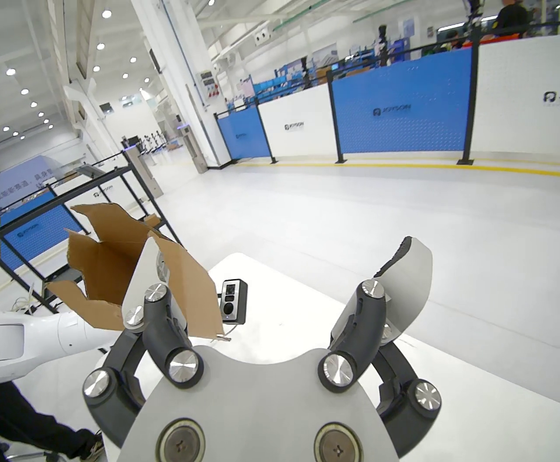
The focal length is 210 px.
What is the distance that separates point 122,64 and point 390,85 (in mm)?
5677

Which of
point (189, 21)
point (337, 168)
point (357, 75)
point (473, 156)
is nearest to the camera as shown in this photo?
point (473, 156)

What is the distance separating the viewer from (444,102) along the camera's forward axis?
179.3 cm

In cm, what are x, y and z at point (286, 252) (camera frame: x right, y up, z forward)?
(16.1, -20.7, 169.9)

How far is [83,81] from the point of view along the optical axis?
14.315 feet

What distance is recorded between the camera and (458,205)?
4.909ft

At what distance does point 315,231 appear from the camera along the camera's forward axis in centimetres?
179.9

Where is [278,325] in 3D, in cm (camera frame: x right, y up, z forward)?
(3.4, -25.0, 53.5)

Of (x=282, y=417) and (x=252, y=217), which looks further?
(x=252, y=217)

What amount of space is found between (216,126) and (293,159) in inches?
70.45

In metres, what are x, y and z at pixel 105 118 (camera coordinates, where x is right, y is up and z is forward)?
(-3.548, 2.436, 4.572)

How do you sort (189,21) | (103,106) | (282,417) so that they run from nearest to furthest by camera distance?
(282,417), (189,21), (103,106)

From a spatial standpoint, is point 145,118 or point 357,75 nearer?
point 357,75

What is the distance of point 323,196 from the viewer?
7.366 ft

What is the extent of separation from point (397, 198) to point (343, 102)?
57.49 inches

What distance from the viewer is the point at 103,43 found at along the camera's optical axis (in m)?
4.207

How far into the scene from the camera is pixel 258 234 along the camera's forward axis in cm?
203.8

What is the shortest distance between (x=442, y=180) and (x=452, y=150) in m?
0.436

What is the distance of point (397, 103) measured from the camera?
6.826 feet

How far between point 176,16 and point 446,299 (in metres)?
4.934

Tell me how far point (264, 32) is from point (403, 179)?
4891 mm

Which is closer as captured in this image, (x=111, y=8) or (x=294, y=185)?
(x=294, y=185)

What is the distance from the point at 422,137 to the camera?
81.69 inches
